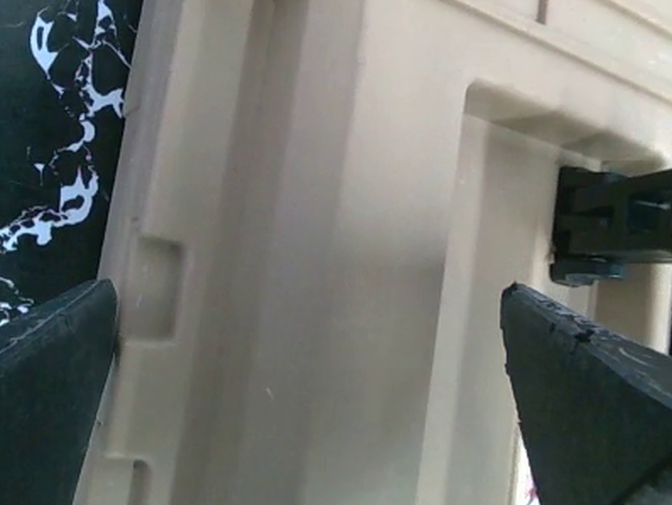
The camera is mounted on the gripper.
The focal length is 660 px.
### From the camera, how far is point x=39, y=439?
A. 156mm
B. 109mm
B

### Which lies at the greater depth: point x=336, y=279 or point x=78, y=7?
A. point x=78, y=7
B. point x=336, y=279
A

### Please tell me the depth of point x=183, y=348 as seen from the camera.
A. 146mm
B. 67mm
C. 31mm
A

### Is point x=558, y=90 more distant from the camera than 70mm?
A. Yes
B. No
A

### Check which of point x=58, y=149 and point x=537, y=362 is farther from the camera.
A. point x=58, y=149
B. point x=537, y=362
A

